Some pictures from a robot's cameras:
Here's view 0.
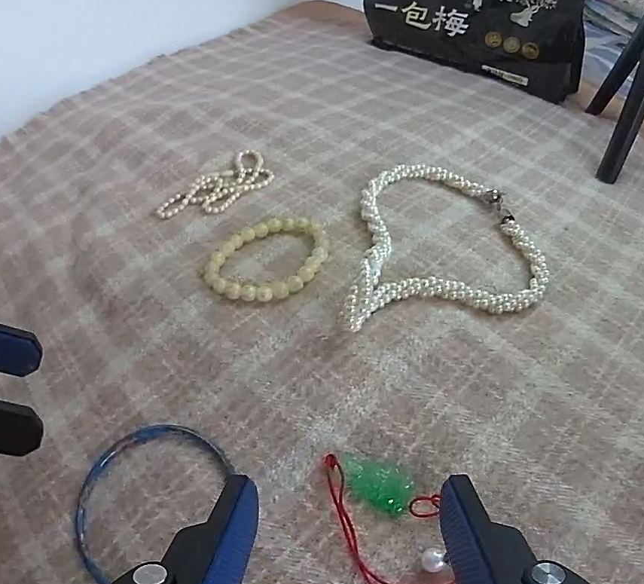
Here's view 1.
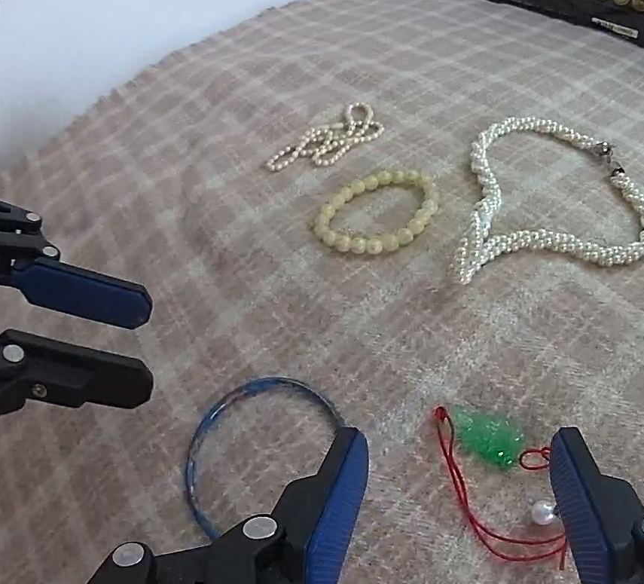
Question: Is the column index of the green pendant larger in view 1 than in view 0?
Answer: Yes.

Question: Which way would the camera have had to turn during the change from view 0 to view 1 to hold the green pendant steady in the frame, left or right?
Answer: Right.

